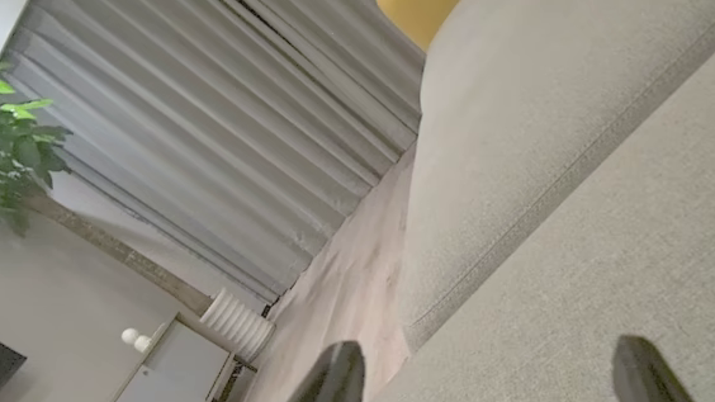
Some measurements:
Question: Between the spot at pixel x=269, y=321 and the spot at pixel x=694, y=256, which is at greater depth?
Answer: The spot at pixel x=269, y=321

Question: Give me the range from the camera to the spot at pixel x=444, y=105.
Answer: 121 cm

Question: Estimate depth: the spot at pixel x=318, y=135.
Answer: 398 cm

Question: Which is farther out, the spot at pixel x=700, y=325 or the spot at pixel x=53, y=292?
Answer: The spot at pixel x=53, y=292

Question: What's the distance from my viewpoint to the spot at pixel x=165, y=71?
Answer: 400 cm

